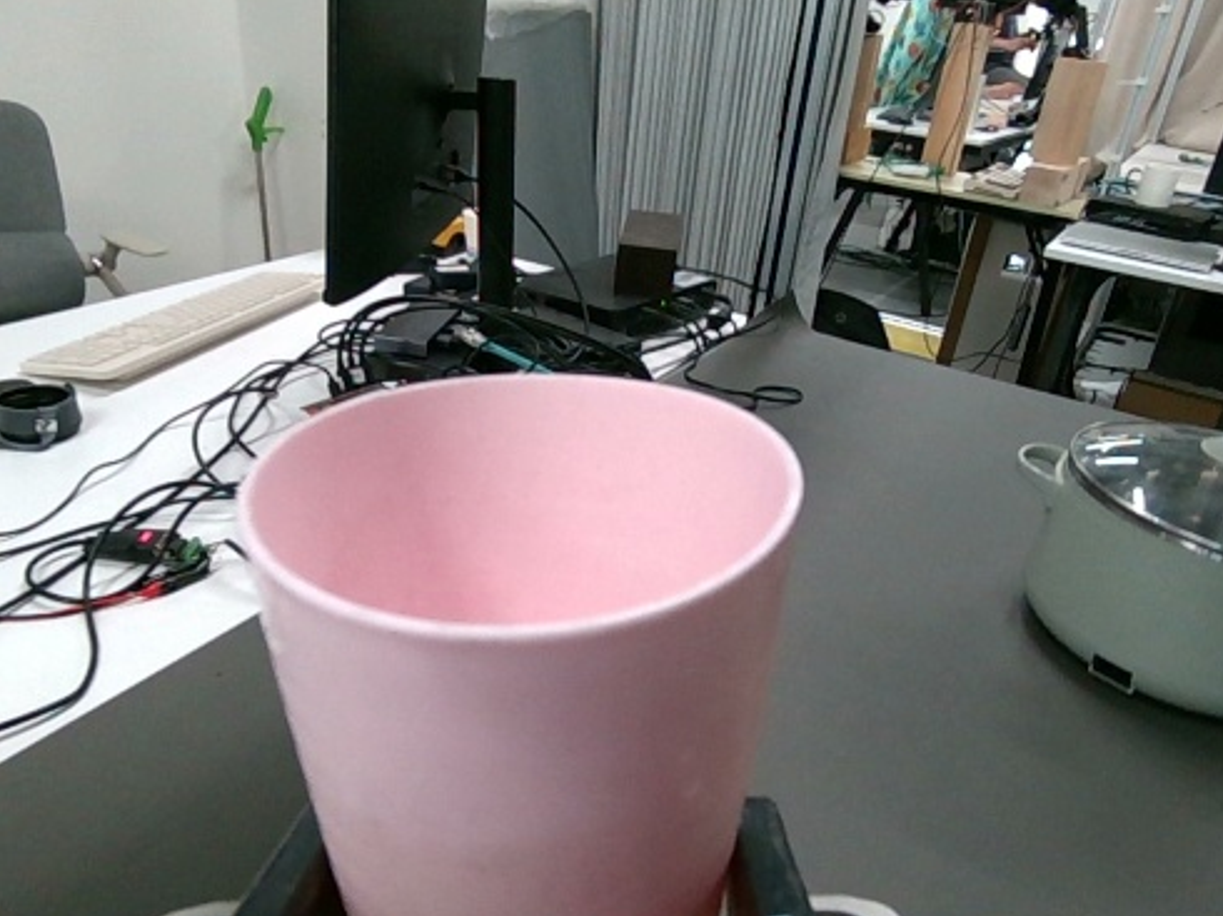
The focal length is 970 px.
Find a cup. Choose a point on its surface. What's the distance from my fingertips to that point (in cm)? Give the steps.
Where the fingertips would meet: pixel (544, 888), depth ≈ 16.4 cm
Cup: pixel (525, 687), depth ≈ 9.3 cm
Ahead = object depth − fingertip depth = 9.3 − 16.4 = -7.1 cm
Right of the fingertips ≈ 0.3 cm
Down from the fingertips ≈ -4.6 cm
Distance = √(ahead² + right² + down²) = √((-7.1)² + 0.3² + (-4.6)²) = 8.5 cm
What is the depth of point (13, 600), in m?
0.70
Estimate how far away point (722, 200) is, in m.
2.52
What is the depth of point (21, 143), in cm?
186.4
